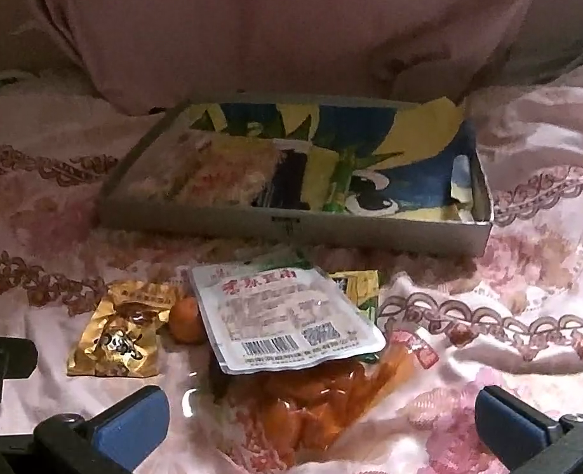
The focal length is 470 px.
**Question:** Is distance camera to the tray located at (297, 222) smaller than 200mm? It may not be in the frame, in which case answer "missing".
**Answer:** Nope.

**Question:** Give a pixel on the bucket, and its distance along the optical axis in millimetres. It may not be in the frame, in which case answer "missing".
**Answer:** missing

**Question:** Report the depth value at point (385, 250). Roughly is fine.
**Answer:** Point (385, 250) sits about 390mm away.

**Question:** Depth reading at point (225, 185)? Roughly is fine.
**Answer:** Depth: 418mm.

